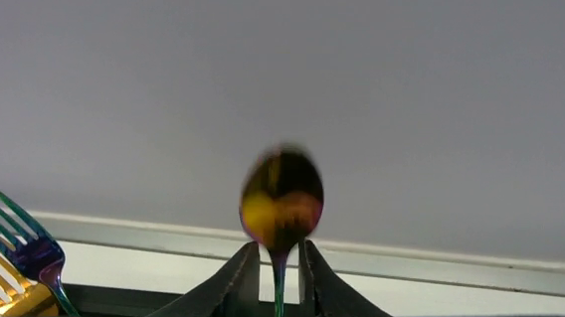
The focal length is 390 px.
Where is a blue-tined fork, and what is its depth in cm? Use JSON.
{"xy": [35, 253], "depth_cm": 20.3}
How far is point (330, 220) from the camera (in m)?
0.365
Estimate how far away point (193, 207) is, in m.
0.384
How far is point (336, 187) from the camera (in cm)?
32.7
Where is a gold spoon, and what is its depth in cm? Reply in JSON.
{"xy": [282, 192], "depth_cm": 14.9}
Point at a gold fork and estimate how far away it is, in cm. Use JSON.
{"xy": [37, 301], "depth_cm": 20.4}
